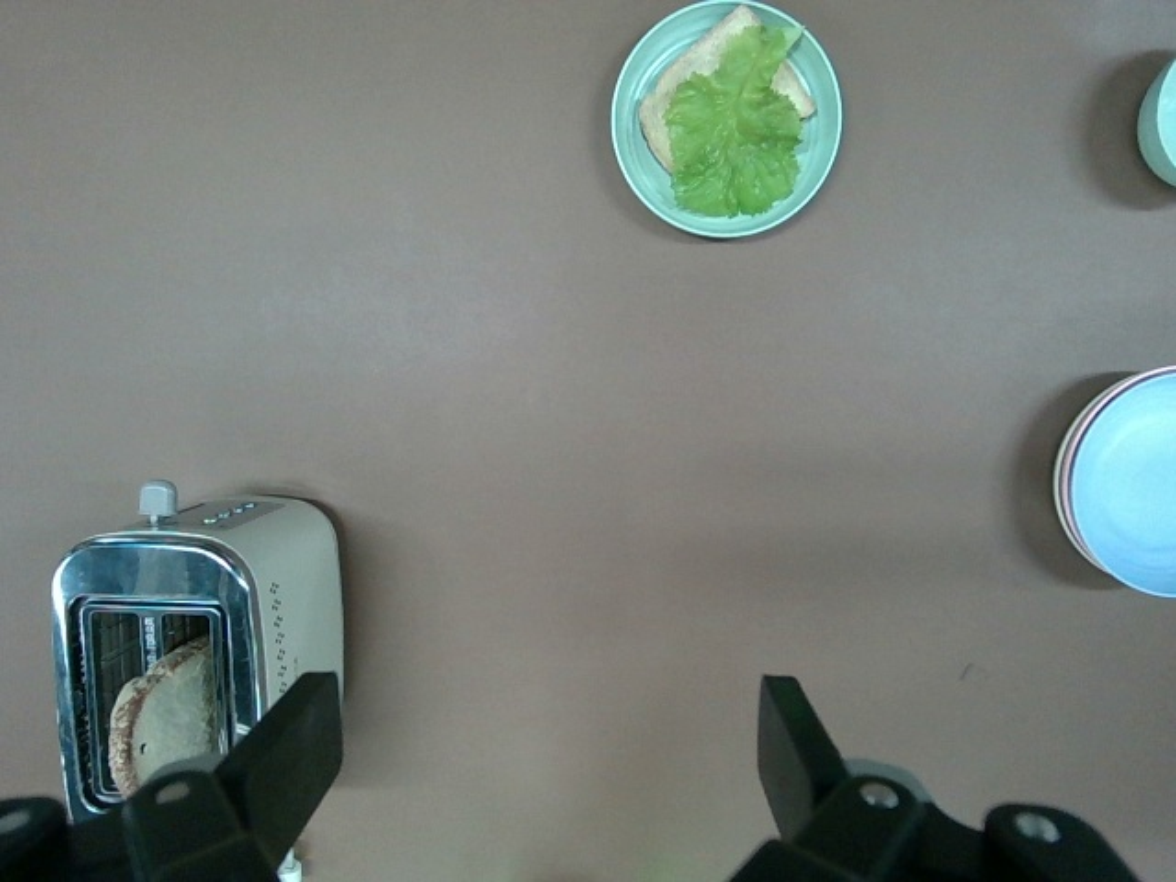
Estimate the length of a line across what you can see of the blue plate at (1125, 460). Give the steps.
Physical span ≈ 16.8 cm
Edge pixels: (1122, 392), (1122, 581)
Apparent span = 581 - 392 = 189 px
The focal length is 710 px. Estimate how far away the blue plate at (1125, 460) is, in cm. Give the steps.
Distance = focal length * physical span / apparent span = 710 * 16.8 / 189 = 63.1 cm
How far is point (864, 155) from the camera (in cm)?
63.6
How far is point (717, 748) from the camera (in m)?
0.694
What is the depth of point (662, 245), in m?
0.647
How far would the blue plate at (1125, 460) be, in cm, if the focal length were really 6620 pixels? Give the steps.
Distance = focal length * physical span / apparent span = 6620 * 16.8 / 189 = 588.4 cm
